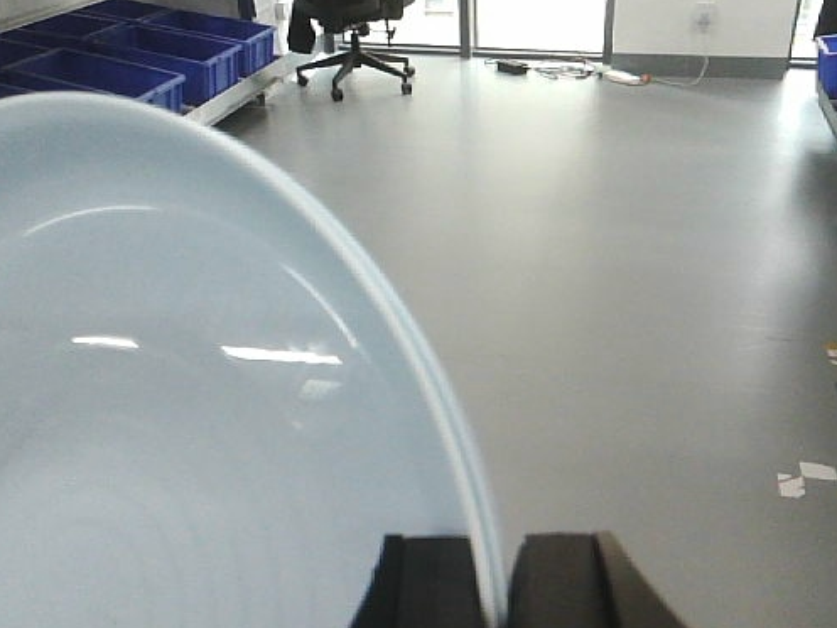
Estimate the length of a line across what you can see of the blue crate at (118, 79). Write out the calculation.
Actual size ≈ 57.7 cm
Opposite edges: (17, 63), (182, 90)
Apparent size = √((182 − 17)² + (90 − 63)²) = 167 px
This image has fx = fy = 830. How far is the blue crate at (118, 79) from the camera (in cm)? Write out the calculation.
Depth = focal length × actual size / apparent size = 830 × 57.7 / 167 = 286.8 cm
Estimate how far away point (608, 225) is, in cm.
283.2
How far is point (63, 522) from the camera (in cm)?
16.9
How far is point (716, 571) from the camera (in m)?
1.475
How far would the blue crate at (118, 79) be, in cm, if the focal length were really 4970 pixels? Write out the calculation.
Depth = focal length × actual size / apparent size = 4970 × 57.7 / 167 = 1717.2 cm
